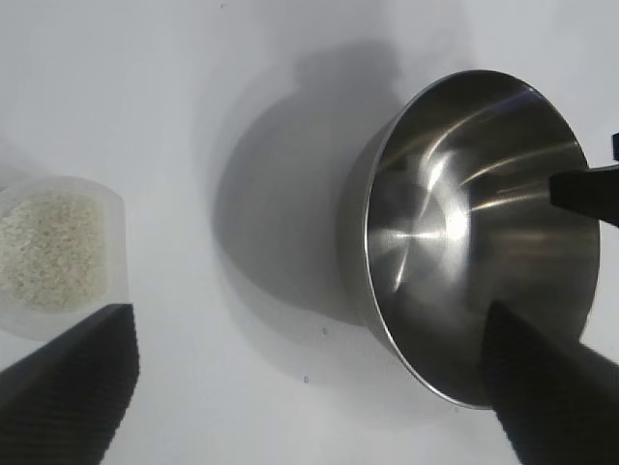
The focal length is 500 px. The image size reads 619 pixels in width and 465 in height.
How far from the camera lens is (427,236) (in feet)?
1.290

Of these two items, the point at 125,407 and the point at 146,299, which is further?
the point at 146,299

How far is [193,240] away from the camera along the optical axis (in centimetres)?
32.6

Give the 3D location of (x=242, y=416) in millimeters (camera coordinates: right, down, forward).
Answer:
(-51, 135, 344)

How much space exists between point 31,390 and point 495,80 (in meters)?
0.301

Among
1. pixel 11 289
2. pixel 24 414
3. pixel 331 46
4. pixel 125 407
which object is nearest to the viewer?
pixel 24 414

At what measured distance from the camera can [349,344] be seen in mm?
384

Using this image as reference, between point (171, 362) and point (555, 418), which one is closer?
point (555, 418)

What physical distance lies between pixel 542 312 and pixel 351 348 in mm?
141

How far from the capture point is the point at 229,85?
33.5 cm

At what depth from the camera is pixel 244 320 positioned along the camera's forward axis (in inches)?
13.52

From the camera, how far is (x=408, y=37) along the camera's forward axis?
1.302ft

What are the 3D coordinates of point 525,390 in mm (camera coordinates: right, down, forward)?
(43, 35, 104)

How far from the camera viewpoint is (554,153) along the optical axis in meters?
0.351

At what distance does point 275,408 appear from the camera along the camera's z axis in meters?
0.355

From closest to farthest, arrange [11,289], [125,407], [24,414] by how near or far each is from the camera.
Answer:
[24,414], [125,407], [11,289]

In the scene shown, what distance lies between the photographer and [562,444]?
3.58 inches

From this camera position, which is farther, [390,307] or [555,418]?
[390,307]

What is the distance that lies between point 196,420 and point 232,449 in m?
0.034

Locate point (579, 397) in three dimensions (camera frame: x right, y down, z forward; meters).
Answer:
(0.044, 0.030, 0.085)

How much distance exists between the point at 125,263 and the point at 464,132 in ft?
0.803

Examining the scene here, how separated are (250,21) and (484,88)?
0.162m

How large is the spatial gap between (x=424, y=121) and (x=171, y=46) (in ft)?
0.571
